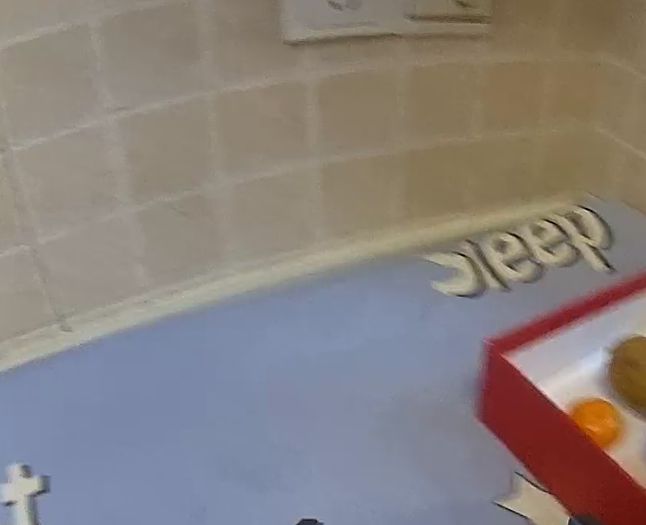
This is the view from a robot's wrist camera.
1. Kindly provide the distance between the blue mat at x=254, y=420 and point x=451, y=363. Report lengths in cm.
14.8cm.
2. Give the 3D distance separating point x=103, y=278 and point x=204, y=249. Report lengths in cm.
8.4cm.
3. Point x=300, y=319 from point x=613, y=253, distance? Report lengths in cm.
28.3cm.
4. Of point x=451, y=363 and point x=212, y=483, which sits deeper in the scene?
Point x=451, y=363.
